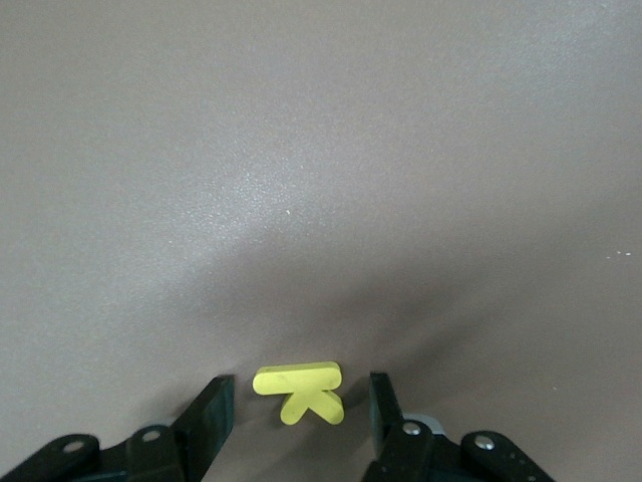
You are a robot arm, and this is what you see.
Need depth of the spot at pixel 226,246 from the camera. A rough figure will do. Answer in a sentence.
The image puts the spot at pixel 226,246 at a depth of 0.15 meters.
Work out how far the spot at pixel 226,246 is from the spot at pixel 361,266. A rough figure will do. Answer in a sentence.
A straight line from the spot at pixel 226,246 to the spot at pixel 361,266 would be 0.05 meters long.
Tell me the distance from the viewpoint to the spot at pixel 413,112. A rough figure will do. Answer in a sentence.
The z-distance from the camera to the spot at pixel 413,112 is 0.16 meters.
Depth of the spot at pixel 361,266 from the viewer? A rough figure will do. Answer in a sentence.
The spot at pixel 361,266 lies at roughly 0.16 meters from the camera.
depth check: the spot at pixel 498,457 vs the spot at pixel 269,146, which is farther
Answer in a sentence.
When the spot at pixel 498,457 and the spot at pixel 269,146 are compared by camera distance, the farther is the spot at pixel 269,146.
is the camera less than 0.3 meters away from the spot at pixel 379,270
yes
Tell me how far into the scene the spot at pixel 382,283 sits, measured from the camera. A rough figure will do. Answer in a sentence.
The z-distance from the camera to the spot at pixel 382,283 is 0.16 meters.
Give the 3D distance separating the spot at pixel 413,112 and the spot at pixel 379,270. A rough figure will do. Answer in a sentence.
distance from the spot at pixel 413,112 to the spot at pixel 379,270 is roughly 0.07 meters
